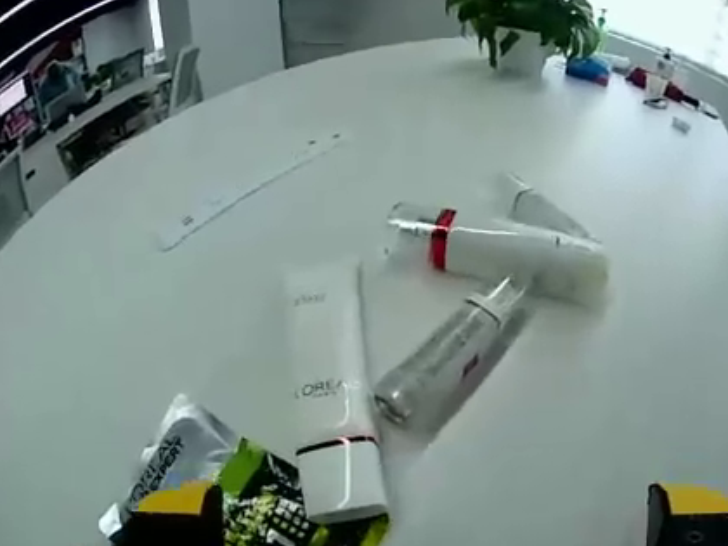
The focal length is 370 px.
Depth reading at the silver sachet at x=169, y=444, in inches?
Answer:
7.7
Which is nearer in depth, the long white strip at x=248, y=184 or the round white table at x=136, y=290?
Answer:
round white table
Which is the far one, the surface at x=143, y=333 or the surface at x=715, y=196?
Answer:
surface at x=715, y=196
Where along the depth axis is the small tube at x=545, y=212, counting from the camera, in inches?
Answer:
11.1
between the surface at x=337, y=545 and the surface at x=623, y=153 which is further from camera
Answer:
surface at x=623, y=153
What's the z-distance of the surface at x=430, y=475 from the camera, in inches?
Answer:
6.7
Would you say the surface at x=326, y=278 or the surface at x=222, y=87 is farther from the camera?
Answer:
surface at x=222, y=87
